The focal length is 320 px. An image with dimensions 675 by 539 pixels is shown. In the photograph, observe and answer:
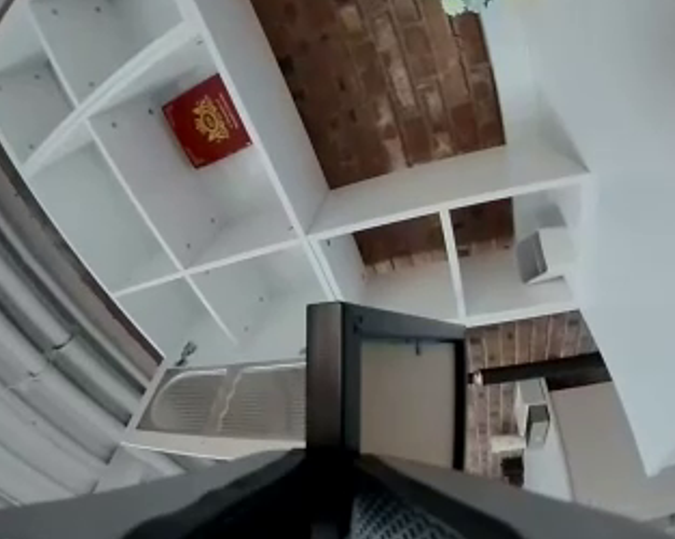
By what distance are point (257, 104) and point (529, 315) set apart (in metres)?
0.697

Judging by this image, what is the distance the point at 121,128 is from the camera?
0.628 meters

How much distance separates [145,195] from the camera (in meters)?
0.671

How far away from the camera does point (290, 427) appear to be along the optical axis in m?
0.632

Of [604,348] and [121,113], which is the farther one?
[121,113]

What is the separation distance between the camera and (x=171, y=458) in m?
1.532

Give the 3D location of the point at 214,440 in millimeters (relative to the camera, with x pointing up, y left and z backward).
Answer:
(-395, 285, -665)

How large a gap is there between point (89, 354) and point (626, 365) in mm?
1849

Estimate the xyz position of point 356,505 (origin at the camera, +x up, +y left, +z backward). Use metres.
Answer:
(-0.079, -0.007, -0.094)

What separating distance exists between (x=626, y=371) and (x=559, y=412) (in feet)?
2.487

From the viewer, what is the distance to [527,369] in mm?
866

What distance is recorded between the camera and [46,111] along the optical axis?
27.52 inches

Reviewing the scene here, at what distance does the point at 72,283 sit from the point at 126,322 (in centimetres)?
33.8

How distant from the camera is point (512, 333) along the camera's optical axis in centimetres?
111.8

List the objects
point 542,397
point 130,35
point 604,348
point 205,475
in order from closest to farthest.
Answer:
point 205,475
point 604,348
point 130,35
point 542,397

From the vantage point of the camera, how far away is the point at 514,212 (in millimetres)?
773

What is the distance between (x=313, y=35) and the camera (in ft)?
2.252

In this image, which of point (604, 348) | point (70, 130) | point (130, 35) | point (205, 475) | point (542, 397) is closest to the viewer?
point (205, 475)

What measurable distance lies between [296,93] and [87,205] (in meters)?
0.674

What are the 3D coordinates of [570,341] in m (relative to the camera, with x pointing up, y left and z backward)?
(-0.263, -0.901, -1.094)

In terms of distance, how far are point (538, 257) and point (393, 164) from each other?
422 millimetres

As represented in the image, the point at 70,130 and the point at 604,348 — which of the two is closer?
the point at 604,348
